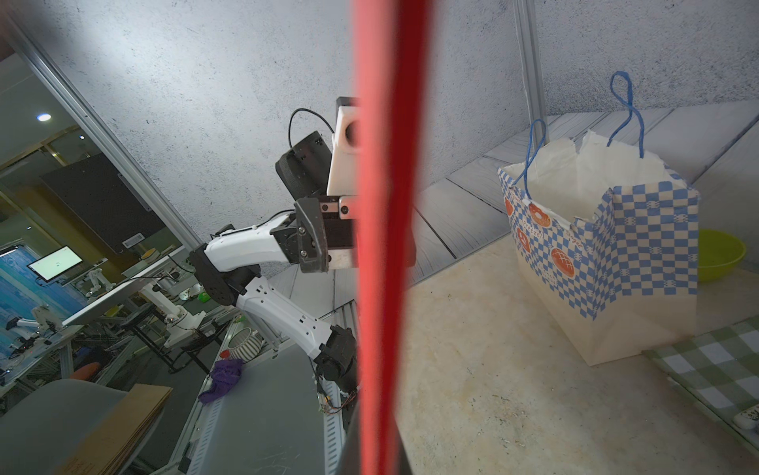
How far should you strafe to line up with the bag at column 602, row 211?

It's 28.3 centimeters right.

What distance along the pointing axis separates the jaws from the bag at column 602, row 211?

Looks like 26.0 centimeters.

